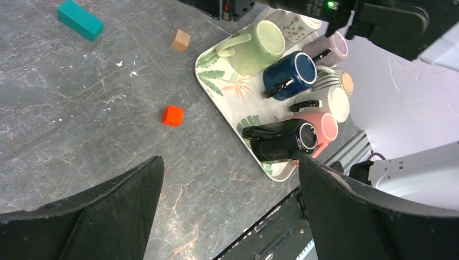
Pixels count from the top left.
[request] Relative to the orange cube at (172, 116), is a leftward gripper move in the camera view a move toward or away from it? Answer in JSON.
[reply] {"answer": "toward"}
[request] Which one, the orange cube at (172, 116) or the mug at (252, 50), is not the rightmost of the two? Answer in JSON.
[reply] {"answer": "the orange cube"}
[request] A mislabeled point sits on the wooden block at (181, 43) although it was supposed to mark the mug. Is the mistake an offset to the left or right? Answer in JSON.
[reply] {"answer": "left"}
